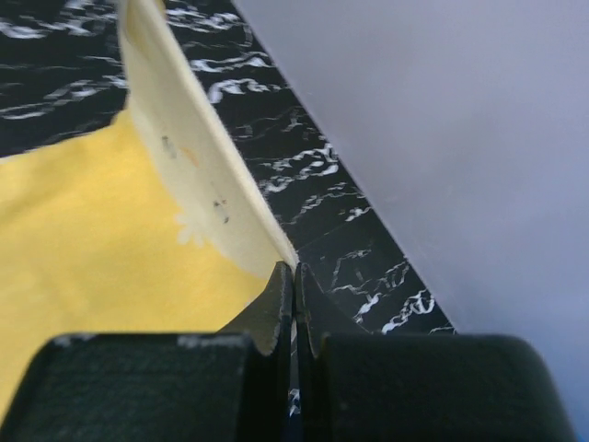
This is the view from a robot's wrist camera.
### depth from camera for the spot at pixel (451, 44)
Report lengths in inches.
Around 11.8 inches

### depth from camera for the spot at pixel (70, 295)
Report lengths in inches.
Around 12.1 inches

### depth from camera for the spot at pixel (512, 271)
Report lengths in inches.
Around 13.6 inches

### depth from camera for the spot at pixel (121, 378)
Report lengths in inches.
Around 1.2 inches

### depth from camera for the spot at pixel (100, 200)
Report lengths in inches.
Around 13.6 inches

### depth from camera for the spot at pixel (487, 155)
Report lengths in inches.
Around 12.4 inches

